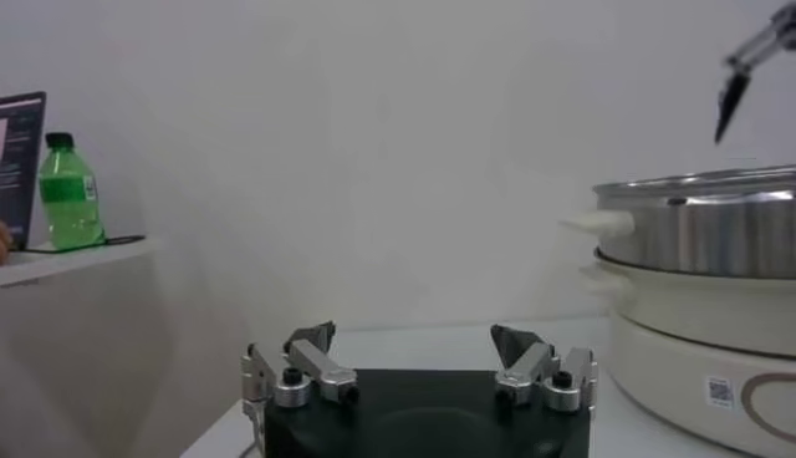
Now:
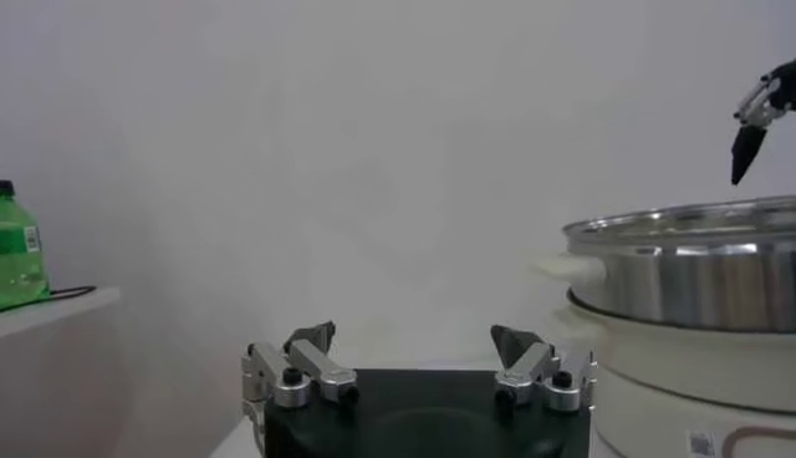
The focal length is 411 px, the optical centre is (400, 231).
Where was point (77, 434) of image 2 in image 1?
[127, 374]
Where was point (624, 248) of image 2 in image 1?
[655, 199]
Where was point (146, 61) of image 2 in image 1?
[188, 22]
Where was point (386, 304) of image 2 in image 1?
[414, 263]
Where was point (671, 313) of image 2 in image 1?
[698, 263]
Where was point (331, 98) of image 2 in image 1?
[366, 59]
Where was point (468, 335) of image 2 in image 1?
[493, 296]
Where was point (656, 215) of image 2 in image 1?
[688, 179]
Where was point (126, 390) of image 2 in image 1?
[169, 335]
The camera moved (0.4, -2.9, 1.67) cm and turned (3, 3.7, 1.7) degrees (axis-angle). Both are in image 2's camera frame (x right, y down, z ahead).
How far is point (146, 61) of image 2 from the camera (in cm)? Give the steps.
Match in image 1: (188, 22)
Lens distortion: small
Corrected for the turn = (188, 22) rotated by (-3, -3.7, -1.7) degrees = (153, 48)
Parallax in y = 48 - 61 = -13 px
Pixels from centre = 48 - 231 = -183 px
Depth = (focal length * move down - pixels from centre * move ahead) / parallax = (411 * (-2.9) - (-183) * 1.67) / (-13) = (-1191.9 - (-305.61)) / (-13) = -886.29 / (-13) = 68.2 cm
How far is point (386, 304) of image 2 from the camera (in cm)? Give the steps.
Match in image 1: (414, 263)
Lens distortion: small
Corrected for the turn = (414, 263) rotated by (-3, -3.7, -1.7) degrees = (389, 285)
Parallax in y = 285 - 304 = -19 px
Pixels from centre = 285 - 231 = 54 px
Depth = (focal length * move down - pixels from centre * move ahead) / parallax = (411 * (-2.9) - 54 * 1.67) / (-19) = (-1191.9 - 90.18) / (-19) = -1282.08 / (-19) = 67.5 cm
